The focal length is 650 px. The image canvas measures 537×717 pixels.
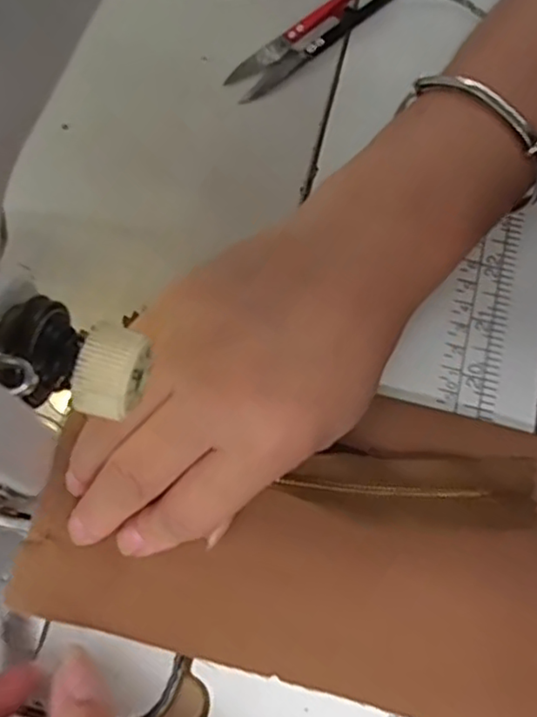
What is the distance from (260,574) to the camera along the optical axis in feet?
0.815

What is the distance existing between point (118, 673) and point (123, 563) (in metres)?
0.038

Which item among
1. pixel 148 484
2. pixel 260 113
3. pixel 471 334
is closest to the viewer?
pixel 148 484

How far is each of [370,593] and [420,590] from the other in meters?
0.019

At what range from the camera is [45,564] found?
24.7cm

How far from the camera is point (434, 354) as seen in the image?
0.274 meters

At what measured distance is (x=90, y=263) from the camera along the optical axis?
0.940ft

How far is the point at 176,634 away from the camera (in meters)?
0.243

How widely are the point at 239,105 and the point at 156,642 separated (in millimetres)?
235

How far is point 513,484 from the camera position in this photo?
0.256 m

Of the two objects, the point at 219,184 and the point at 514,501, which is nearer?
the point at 514,501

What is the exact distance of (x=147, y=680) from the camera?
23.9cm

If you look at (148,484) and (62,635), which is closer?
(148,484)

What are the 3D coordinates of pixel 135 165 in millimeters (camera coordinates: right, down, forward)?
(-62, -90, 298)

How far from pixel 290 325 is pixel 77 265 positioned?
12.6 centimetres

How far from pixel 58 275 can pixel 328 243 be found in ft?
0.433

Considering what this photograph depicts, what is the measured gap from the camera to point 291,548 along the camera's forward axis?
25.0 centimetres

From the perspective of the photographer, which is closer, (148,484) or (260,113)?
(148,484)

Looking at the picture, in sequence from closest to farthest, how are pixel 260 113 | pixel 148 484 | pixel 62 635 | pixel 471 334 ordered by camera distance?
pixel 148 484, pixel 62 635, pixel 471 334, pixel 260 113

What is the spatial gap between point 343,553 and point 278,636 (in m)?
0.038

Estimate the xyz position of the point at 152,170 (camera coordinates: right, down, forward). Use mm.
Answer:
(-54, -87, 297)

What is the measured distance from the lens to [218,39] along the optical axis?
31.1 cm

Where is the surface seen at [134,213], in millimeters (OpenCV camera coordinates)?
(-61, -66, 293)
